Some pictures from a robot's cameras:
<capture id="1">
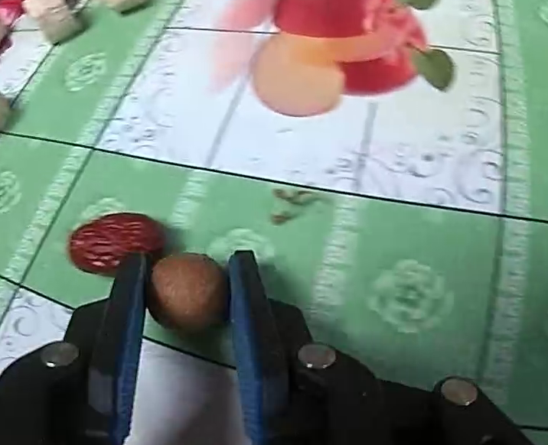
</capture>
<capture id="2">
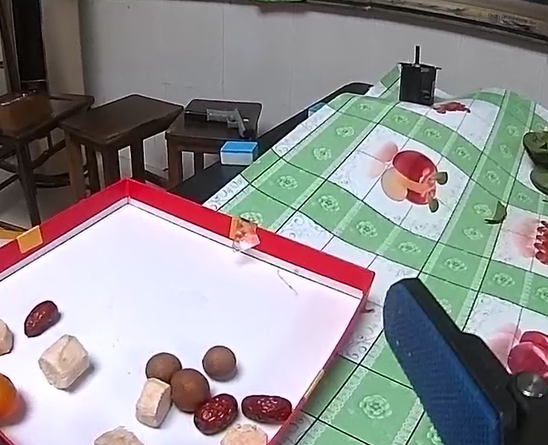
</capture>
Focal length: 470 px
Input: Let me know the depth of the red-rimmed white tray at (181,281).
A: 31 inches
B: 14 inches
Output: B: 14 inches
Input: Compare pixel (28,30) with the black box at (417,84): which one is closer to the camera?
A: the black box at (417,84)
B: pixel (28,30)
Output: A: the black box at (417,84)
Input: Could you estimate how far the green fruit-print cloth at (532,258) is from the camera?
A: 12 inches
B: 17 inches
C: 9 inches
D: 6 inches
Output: B: 17 inches
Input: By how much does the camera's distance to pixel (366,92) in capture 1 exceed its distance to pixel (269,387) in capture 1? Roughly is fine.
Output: 3 inches
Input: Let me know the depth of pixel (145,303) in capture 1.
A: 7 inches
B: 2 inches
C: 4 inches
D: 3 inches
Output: C: 4 inches
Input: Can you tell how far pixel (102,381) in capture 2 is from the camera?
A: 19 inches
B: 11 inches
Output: B: 11 inches
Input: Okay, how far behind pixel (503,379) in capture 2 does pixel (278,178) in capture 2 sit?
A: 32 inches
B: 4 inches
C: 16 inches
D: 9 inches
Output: C: 16 inches
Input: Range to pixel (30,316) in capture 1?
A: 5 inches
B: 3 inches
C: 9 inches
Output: A: 5 inches
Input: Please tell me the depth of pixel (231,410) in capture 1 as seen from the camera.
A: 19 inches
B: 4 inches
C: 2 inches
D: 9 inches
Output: B: 4 inches
